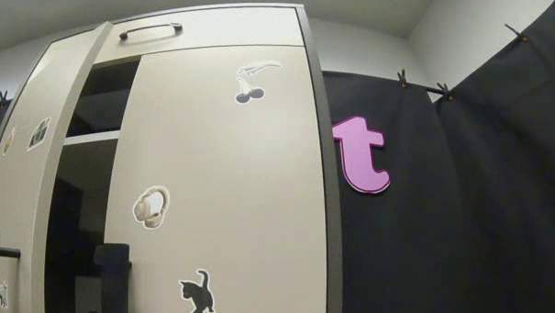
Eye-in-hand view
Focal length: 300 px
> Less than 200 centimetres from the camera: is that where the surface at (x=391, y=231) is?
Yes.
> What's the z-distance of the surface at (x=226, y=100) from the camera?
The surface at (x=226, y=100) sits about 35.3 centimetres away.
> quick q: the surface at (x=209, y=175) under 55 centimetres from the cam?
Yes.
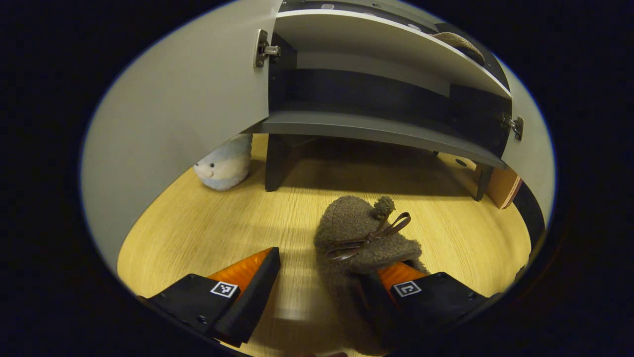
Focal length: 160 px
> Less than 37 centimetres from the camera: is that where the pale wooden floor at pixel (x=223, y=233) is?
Yes.
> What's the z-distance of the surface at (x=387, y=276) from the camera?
The surface at (x=387, y=276) sits about 8.8 centimetres away.
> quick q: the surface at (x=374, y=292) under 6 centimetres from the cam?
No.
